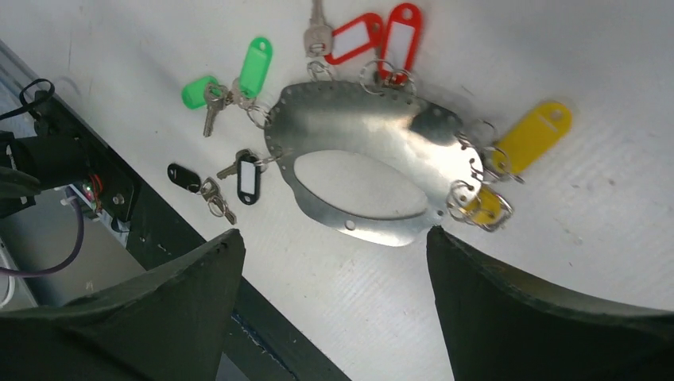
**Question:** Reading the image from its top edge downward, does the green-tagged key at (x=258, y=55) come after the black-tagged key at (x=183, y=178)?
**Answer:** no

**Question:** With pixel x growing to the right, is the gripper's x-coordinate larger or smaller than the green-capped key at (x=192, y=90)'s in the camera image?
**Answer:** larger

**Question:** To keep the green-capped key at (x=192, y=90) in view, which half of the photo should you cover, the left or right?
**Answer:** right

**Question:** Suppose the black-tagged key at (x=183, y=178) and the red-capped key at (x=357, y=37) swapped positions. From the camera's view, which side of the black-tagged key at (x=183, y=178) would the red-capped key at (x=357, y=37) sit on, left or right?
**Answer:** left

**Question:** Viewing the camera frame correctly, on which side of the gripper is the black-tagged key at (x=183, y=178), right or left?
**Answer:** left

